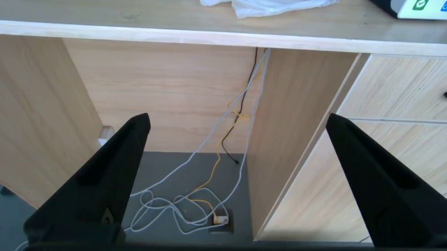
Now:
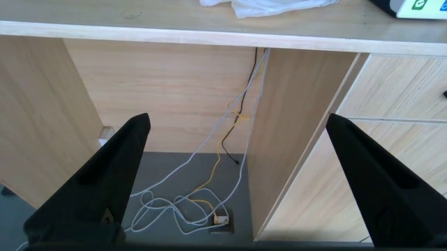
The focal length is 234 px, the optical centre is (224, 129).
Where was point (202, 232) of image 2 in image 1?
[202, 232]
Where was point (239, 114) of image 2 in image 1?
[239, 114]
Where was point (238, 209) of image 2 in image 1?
[238, 209]
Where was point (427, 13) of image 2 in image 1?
[428, 13]
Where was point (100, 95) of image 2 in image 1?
[100, 95]
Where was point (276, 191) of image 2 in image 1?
[276, 191]
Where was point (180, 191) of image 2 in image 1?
[180, 191]
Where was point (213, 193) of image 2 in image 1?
[213, 193]
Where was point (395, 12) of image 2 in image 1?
[396, 13]
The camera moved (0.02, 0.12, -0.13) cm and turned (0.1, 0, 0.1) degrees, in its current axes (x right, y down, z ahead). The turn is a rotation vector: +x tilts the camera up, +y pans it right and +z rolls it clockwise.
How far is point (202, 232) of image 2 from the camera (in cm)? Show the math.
Match in image 1: (202, 232)
Lens distortion: small
With the camera's turn undone = (202, 232) rotated by (-0.1, 0, -0.1) degrees = (202, 233)
Shift in y = 233 − 232 = 1 px, too small to triangulate
Estimated depth ≈ 106.4 cm
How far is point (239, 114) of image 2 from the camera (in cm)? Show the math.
Match in image 1: (239, 114)
Lens distortion: small
With the camera's turn undone = (239, 114) rotated by (-0.1, 0, -0.1) degrees = (239, 114)
Shift in x = 239 − 239 = 0 px, too small to triangulate
Estimated depth ≈ 108.5 cm
